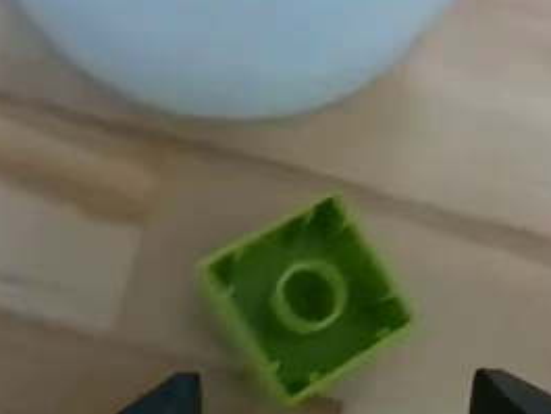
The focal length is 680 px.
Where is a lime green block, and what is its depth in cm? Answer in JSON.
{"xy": [306, 302], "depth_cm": 13.6}
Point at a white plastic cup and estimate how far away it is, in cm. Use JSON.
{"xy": [231, 5], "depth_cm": 10.9}
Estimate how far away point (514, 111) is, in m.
0.170
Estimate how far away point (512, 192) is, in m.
0.165
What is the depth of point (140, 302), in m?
0.146
